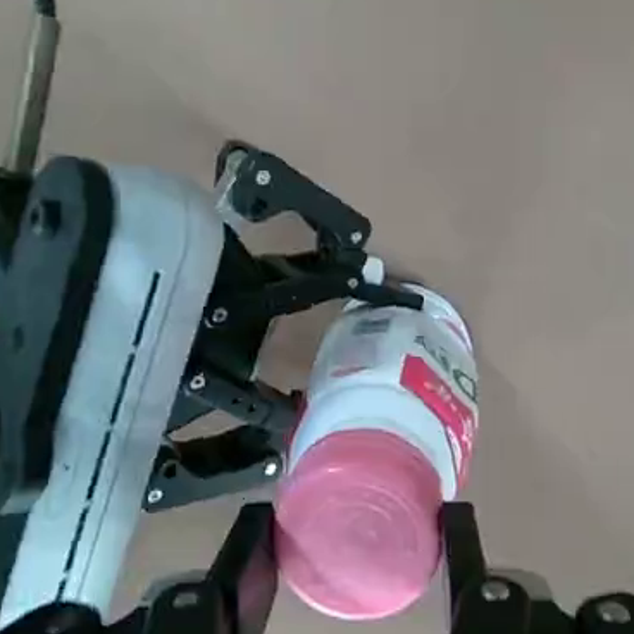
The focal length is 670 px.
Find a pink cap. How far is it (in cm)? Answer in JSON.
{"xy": [359, 500], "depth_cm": 14.1}
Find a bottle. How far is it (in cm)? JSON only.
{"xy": [386, 431], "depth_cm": 15.7}
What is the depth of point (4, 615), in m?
0.14
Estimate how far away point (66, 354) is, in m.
0.13
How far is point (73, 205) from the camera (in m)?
0.12
